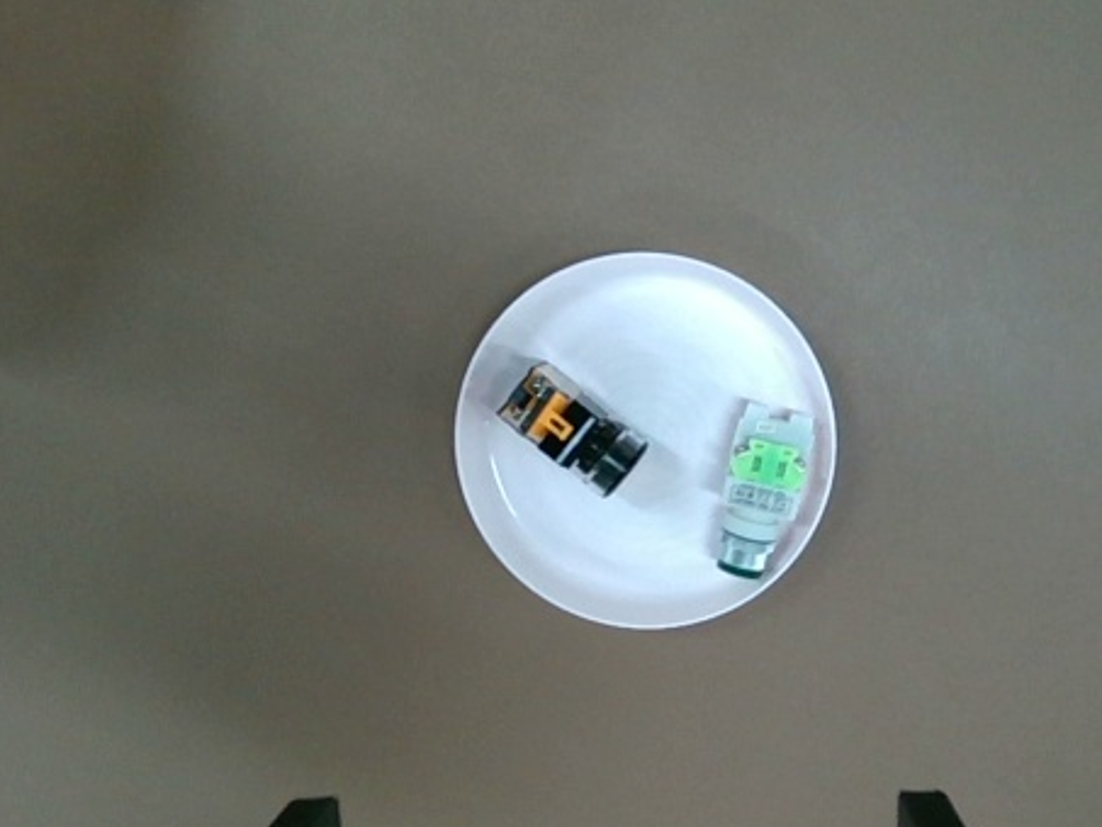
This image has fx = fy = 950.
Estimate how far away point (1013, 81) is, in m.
0.429
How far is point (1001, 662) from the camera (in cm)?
48.2
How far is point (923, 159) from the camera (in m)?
0.437
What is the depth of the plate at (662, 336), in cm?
45.9
